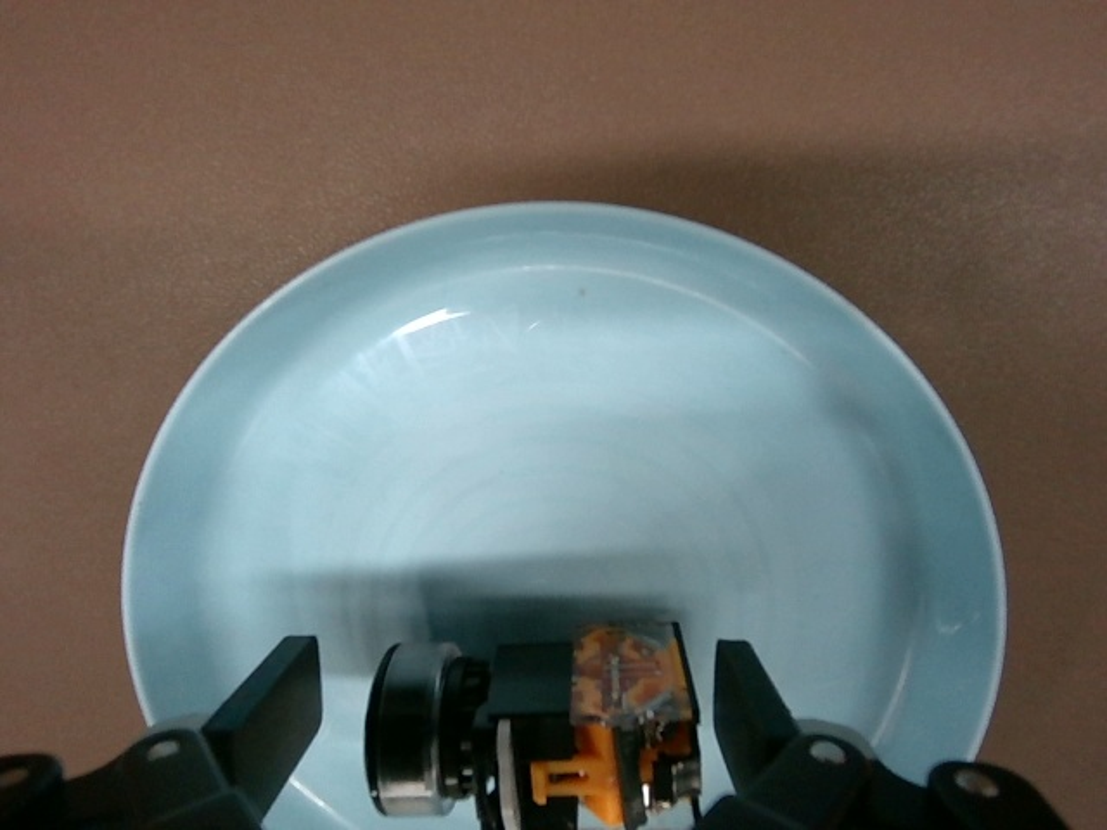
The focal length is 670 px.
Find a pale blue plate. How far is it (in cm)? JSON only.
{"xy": [516, 422], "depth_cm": 14.7}
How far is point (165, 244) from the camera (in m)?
0.145
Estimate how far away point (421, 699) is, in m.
0.132
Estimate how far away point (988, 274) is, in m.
0.139
